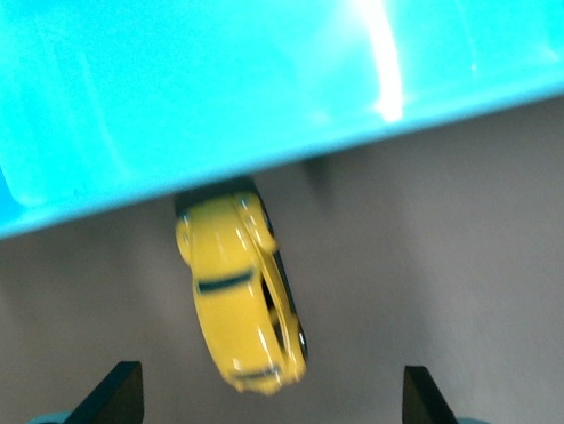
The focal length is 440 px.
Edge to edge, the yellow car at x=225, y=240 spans 1.8 in.
